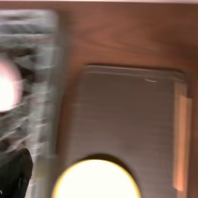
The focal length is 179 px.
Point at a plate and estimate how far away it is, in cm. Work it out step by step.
Pixel: (93, 179)
Edge pixels: (58, 178), (133, 178)
Apparent size = 133 - 58 = 75 px
Physical size: about 17.4 cm
Distance from the camera = focal length * physical size / apparent size = 179 * 17.4 / 75 = 41.5 cm
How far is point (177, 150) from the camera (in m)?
0.405
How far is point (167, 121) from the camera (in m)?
0.419
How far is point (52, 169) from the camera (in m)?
0.409
